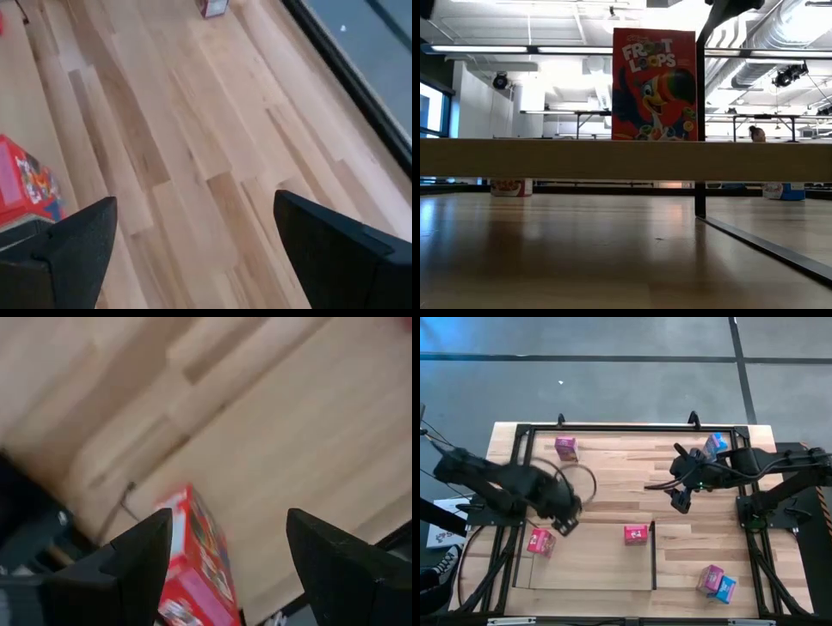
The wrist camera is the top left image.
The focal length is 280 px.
### The standing red box at (6, 185) is to the right of the end effector, true? Format: JSON
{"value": false}

### Along the gripper's pointing direction, how far is the fingertip plane from the standing red box at (6, 185) (inches)? No need to be exact. Format: JSON
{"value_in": 4}

